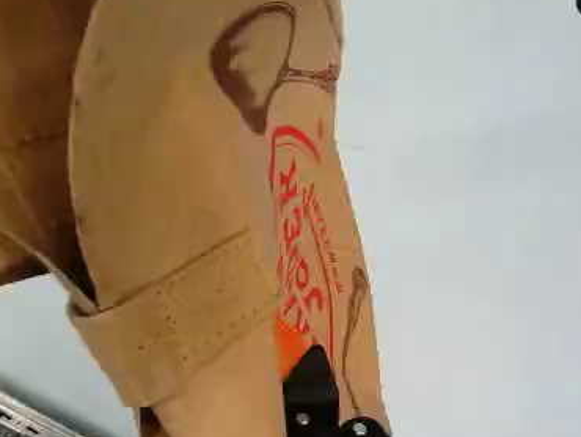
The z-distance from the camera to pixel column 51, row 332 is 26.3 inches.
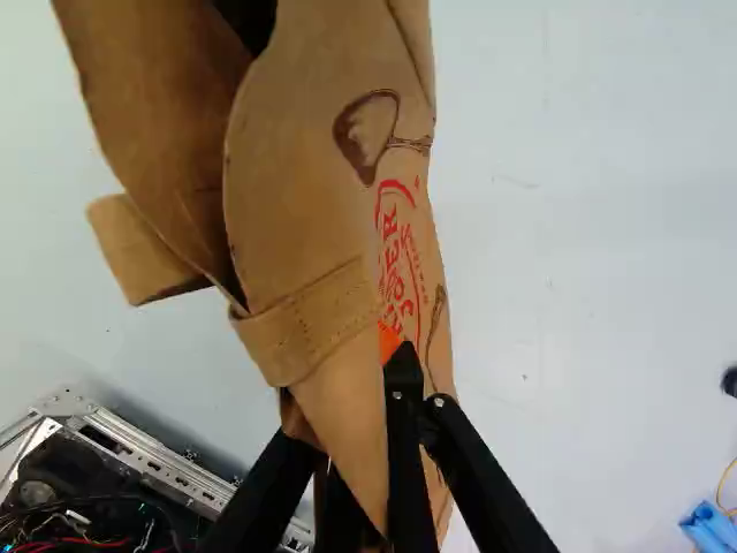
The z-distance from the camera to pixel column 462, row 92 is 17.0 inches.
